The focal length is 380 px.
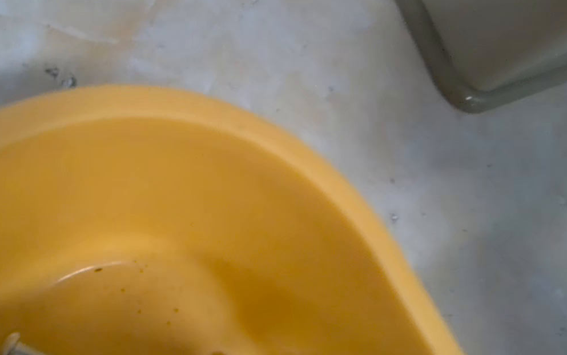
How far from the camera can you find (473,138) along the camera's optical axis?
8.12 inches

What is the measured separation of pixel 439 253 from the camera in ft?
0.57

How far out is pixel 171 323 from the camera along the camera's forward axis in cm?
11.2

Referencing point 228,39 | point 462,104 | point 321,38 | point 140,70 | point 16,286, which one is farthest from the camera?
point 462,104

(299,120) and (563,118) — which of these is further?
(563,118)

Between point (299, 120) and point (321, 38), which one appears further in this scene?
point (321, 38)

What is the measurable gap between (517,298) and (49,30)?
0.691 feet

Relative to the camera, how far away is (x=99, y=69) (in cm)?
13.1

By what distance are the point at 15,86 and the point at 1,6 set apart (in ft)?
0.10

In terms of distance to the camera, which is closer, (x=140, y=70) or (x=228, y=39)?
(x=140, y=70)

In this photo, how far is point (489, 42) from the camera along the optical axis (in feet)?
0.62

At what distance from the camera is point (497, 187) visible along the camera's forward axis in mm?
202

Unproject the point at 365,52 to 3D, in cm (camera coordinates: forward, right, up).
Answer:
(19.3, 3.3, 5.1)

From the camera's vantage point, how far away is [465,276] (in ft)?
0.57

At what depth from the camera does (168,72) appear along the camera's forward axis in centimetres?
14.3

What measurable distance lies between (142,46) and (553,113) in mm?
211

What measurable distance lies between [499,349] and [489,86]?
0.11 meters

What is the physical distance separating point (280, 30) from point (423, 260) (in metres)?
0.11

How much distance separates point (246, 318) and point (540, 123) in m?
0.19

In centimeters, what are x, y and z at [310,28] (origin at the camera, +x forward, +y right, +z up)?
(18.3, 0.9, 6.0)

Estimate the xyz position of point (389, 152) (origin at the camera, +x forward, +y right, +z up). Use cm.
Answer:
(17.9, 4.2, 0.8)

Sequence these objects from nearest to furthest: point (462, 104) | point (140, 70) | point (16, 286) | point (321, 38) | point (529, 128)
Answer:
point (16, 286), point (140, 70), point (321, 38), point (462, 104), point (529, 128)

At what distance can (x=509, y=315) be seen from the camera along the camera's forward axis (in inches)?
7.05
